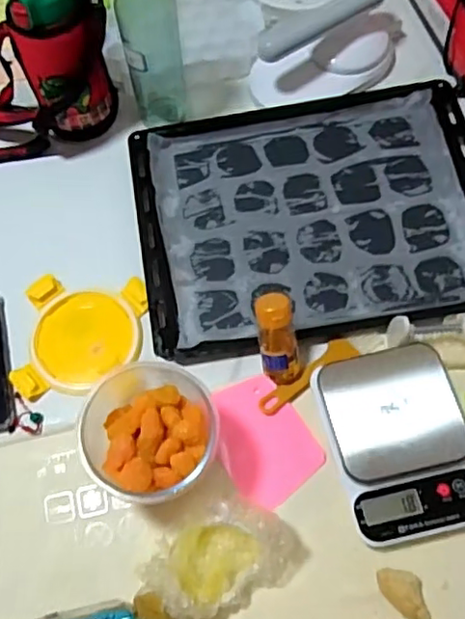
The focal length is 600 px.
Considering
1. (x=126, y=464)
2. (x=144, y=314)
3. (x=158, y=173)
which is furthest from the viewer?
(x=158, y=173)

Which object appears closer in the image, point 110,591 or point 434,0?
point 110,591

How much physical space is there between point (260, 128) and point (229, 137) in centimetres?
4.0

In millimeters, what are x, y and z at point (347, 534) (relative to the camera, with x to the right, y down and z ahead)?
(109, 213, 564)

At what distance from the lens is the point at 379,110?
0.77 metres

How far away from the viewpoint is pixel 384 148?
75.5cm

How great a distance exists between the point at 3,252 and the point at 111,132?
20.2 cm

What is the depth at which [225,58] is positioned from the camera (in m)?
0.80

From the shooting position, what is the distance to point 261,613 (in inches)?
21.12

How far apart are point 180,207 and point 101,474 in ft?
1.12

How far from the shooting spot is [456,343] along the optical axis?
0.64 m

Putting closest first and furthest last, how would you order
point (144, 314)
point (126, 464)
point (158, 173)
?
point (126, 464)
point (144, 314)
point (158, 173)

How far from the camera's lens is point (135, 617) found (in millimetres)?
500

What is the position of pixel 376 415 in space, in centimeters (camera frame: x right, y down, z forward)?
(13.8, 10.2, 58.6)

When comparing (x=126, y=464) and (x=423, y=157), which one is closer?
(x=126, y=464)

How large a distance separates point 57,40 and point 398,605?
65.2cm

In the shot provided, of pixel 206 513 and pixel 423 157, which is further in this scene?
pixel 423 157

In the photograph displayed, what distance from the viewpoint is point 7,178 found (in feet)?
2.45

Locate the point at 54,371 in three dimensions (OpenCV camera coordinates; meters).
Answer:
(-0.192, 0.067, 0.636)

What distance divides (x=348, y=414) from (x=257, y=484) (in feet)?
0.37

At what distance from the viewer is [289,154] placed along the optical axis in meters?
0.75

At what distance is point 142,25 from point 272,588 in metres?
0.57

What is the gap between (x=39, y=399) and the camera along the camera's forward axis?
0.63 meters
